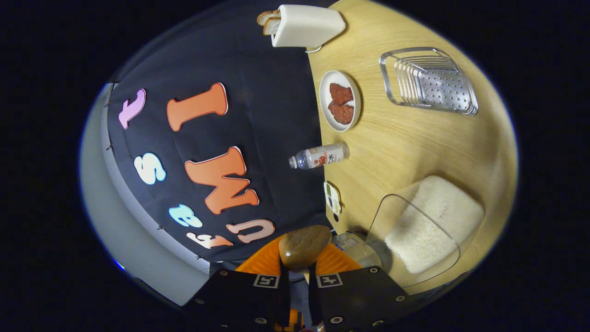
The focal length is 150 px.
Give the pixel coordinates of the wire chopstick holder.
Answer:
[429, 80]

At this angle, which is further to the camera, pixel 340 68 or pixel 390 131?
pixel 340 68

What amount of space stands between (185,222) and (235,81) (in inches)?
36.57

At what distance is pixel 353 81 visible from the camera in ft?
0.922

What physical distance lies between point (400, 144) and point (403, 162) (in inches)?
1.63

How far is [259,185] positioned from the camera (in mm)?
713

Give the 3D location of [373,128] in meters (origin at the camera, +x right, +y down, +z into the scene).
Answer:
(0.181, -0.105, 0.298)

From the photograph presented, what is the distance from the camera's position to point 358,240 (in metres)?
0.358

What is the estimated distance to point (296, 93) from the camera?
55.1 centimetres

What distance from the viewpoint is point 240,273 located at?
2.51 inches

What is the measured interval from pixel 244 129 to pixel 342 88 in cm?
42.5

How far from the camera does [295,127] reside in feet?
2.062

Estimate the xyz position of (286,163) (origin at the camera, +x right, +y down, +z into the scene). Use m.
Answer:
(-0.044, -0.026, 0.703)

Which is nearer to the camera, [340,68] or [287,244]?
[287,244]

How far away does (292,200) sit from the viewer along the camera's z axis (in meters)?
0.820

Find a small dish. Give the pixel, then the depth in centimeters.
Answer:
(332,198), 68.4 centimeters

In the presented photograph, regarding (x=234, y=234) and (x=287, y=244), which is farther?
(x=234, y=234)

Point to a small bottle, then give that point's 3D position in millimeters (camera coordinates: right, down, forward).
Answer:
[320, 156], at (69, -40, 419)

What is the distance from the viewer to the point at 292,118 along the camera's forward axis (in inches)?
23.81

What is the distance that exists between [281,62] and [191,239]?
1.312m

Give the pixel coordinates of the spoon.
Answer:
(304, 246)
